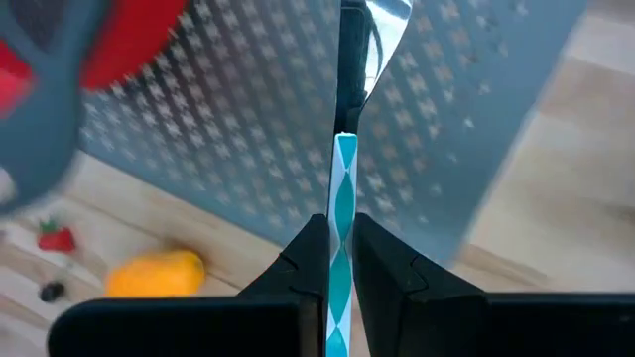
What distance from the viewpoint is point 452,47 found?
134 millimetres

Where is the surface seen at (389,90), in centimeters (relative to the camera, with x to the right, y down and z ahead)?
(3.3, -3.8, 14.3)

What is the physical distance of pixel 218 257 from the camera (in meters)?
0.344

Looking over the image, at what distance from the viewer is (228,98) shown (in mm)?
164

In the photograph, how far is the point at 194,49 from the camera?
164 millimetres

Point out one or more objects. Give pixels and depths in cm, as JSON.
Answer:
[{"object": "thin teal-and-white patterned strip", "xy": [341, 188], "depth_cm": 10.1}]

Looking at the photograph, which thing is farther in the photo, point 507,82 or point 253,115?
point 253,115

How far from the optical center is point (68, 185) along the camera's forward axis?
14.92 inches

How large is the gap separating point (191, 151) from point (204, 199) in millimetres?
27

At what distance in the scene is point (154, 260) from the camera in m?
0.324

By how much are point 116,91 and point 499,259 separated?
1.009 ft

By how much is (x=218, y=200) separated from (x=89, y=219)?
0.983 ft

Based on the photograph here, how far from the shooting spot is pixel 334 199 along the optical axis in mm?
101

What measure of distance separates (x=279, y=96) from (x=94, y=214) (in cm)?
33.8

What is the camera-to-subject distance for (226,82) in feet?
0.533

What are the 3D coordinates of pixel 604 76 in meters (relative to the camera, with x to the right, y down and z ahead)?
(0.212, -0.074, 0.233)

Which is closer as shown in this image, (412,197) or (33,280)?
(412,197)

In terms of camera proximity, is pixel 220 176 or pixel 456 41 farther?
pixel 220 176
